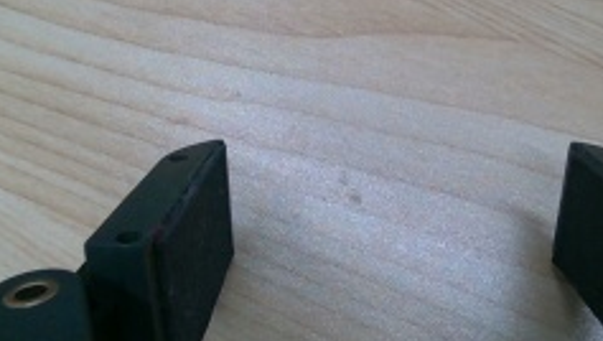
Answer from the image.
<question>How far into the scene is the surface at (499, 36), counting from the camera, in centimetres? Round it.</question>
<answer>13 cm</answer>
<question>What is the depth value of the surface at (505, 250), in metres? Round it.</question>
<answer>0.10 m</answer>
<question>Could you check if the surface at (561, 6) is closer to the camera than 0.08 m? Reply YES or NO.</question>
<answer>NO</answer>
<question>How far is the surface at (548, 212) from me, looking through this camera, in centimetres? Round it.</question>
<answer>11 cm</answer>
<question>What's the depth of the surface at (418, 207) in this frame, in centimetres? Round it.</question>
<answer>11 cm</answer>
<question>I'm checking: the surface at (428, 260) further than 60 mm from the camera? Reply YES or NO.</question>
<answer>YES</answer>
